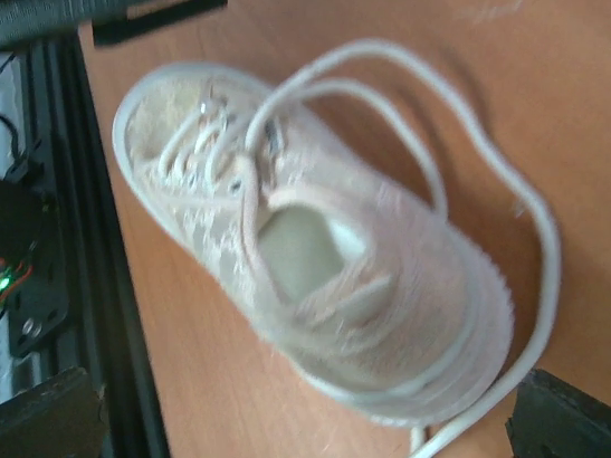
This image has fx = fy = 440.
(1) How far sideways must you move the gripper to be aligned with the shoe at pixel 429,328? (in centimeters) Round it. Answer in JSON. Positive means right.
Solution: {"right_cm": 4}
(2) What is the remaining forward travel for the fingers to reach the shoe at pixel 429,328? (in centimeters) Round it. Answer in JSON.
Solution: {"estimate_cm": 3}
